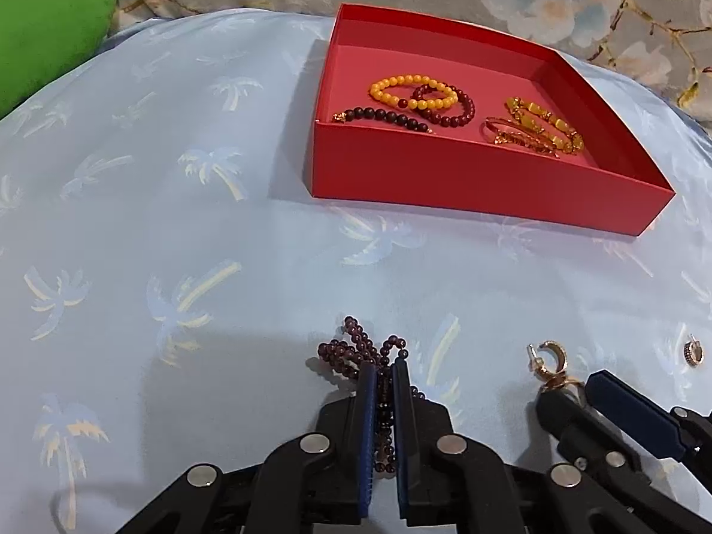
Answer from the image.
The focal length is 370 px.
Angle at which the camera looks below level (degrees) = 54
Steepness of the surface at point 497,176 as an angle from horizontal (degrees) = 89
